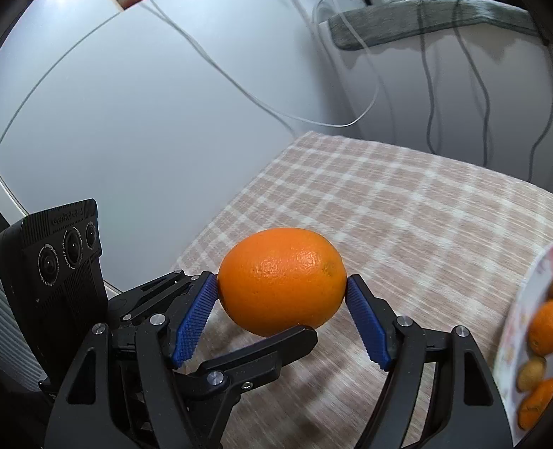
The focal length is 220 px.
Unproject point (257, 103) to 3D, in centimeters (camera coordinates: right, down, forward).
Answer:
(-3.3, -20.9, 33.5)

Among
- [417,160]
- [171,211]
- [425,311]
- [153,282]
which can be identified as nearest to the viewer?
[425,311]

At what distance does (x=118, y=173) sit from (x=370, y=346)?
340 mm

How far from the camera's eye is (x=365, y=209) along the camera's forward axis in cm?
21.6

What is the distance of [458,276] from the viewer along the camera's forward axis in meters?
0.125

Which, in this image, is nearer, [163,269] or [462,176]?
[462,176]

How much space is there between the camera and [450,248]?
14.2 cm

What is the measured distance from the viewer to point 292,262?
0.100m

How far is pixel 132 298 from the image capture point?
0.131 meters

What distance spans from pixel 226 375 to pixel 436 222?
20.0 centimetres

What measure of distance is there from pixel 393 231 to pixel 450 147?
1.063ft

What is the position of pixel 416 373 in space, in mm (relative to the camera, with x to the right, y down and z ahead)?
(41, 44, 43)

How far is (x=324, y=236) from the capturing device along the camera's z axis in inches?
8.75

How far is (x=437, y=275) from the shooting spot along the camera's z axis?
5.37 inches

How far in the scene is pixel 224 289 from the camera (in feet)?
0.358

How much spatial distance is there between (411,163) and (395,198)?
0.061m

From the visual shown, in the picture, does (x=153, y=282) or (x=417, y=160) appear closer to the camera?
(x=153, y=282)

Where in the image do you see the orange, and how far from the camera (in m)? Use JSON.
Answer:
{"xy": [283, 279], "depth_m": 0.097}
